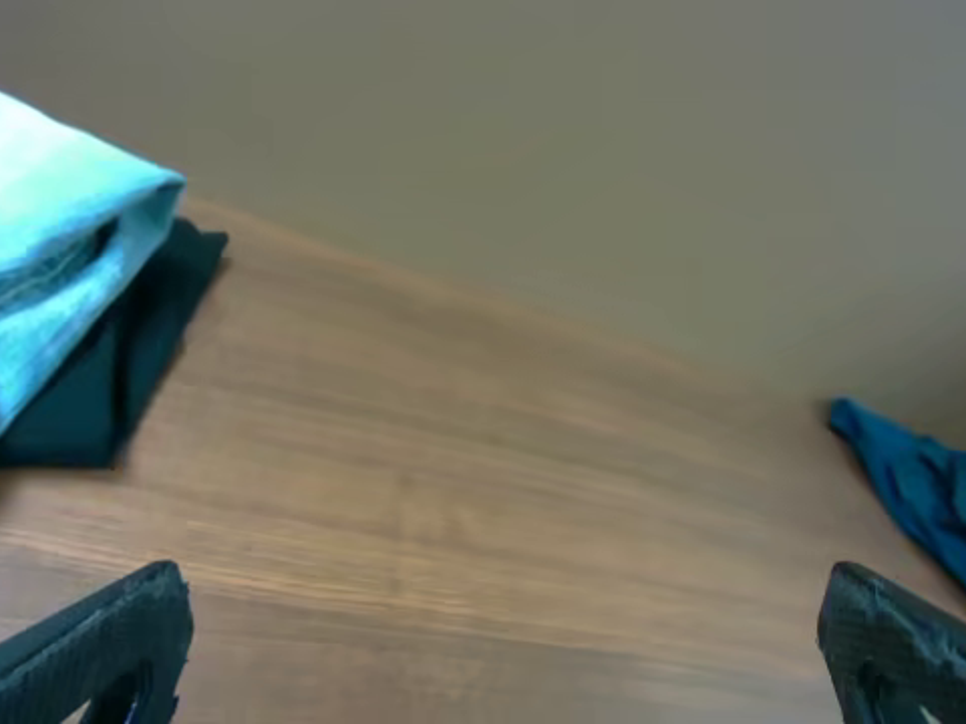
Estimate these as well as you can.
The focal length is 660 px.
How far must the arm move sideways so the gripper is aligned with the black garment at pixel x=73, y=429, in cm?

Just about 20.1 cm left.

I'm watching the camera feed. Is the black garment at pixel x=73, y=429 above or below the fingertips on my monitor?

The black garment at pixel x=73, y=429 appears above the fingertips in the picture.

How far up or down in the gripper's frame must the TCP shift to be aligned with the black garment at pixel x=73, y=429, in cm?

Move 8.6 cm down.

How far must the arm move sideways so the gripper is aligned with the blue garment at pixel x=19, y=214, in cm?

Just about 24.7 cm left.

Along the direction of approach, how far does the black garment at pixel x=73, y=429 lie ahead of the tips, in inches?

About 7.2 in along the axis.

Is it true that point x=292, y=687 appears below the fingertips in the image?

Yes.

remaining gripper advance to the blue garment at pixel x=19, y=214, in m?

0.254 m forward.

